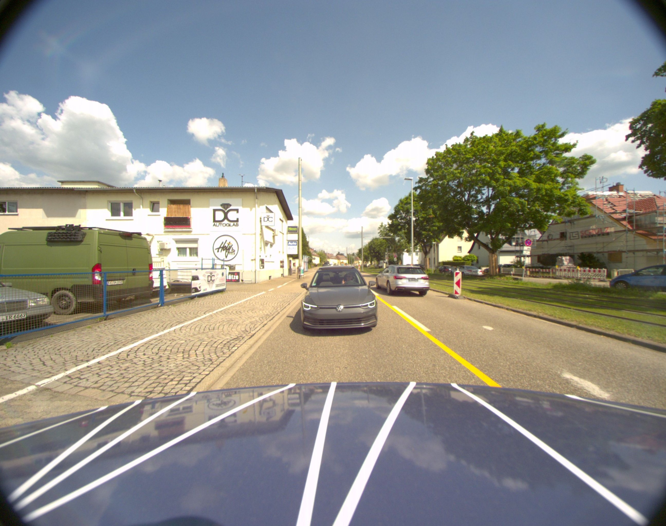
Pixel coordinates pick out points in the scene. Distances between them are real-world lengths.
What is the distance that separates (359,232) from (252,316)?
4685 cm

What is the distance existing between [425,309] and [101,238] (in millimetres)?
10457

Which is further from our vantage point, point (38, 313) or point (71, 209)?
point (71, 209)

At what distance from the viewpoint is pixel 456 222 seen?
80.8 ft

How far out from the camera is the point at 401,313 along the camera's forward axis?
748 cm

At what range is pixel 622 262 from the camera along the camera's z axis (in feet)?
77.5

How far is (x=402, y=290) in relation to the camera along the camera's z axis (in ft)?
29.7

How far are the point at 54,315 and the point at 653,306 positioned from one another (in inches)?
732

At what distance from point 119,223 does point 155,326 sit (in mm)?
17346

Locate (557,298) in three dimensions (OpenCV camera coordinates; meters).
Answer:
(10.69, 1.55, 11.22)

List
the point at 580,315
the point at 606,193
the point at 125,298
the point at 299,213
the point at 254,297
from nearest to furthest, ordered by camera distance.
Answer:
the point at 125,298, the point at 580,315, the point at 254,297, the point at 299,213, the point at 606,193

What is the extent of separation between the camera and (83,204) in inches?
706

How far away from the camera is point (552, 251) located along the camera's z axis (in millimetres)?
31423

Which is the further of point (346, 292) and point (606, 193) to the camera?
point (606, 193)

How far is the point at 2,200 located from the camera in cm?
1795

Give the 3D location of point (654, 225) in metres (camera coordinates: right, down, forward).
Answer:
(28.88, -3.61, 21.09)

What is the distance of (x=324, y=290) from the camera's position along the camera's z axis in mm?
7179

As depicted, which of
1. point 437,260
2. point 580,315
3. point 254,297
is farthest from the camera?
point 437,260

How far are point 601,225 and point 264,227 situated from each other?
34421mm

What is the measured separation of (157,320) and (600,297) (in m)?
18.5

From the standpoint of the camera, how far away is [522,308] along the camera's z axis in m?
8.36

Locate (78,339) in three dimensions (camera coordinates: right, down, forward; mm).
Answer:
(-5505, 1599, 5033)

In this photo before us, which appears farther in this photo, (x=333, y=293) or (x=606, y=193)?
(x=606, y=193)
